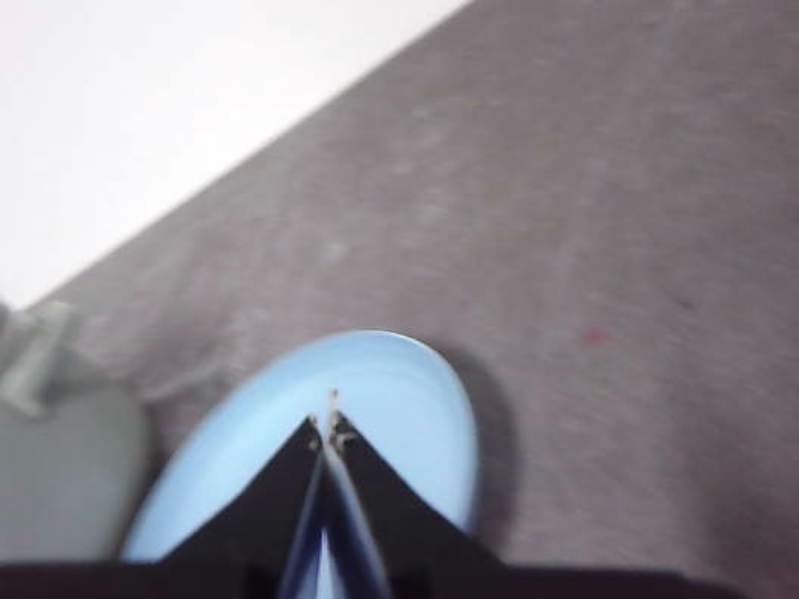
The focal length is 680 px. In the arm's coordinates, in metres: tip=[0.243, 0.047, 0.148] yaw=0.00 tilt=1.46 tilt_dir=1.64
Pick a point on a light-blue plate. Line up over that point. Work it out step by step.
Light-blue plate: at (400, 394)
Spot straight below the gripper: below the picture
Offset right in the picture ≈ -0.034 m
Offset up in the picture ≈ 0.166 m
Picture right, in the arm's axes = (cos(yaw), sin(yaw)) = (cos(0.00), sin(0.00)) = (1.000, 0.000)
Picture up, in the arm's axes = (-sin(yaw), cos(yaw)) = (0.000, 1.000)
Move = offset right × picture right + offset up × picture up = -0.034 × (1.000, 0.000) + 0.166 × (0.000, 1.000) = (-0.034, 0.166) m
Target = tip + move = (0.243, 0.047) + (-0.034, 0.166) = (0.209, 0.213) m
Length of the move = √((-0.034)² + 0.166²) = 0.169 m
Already lined up (within 0.02 m)? 0.169 ≥ 0.02, so no
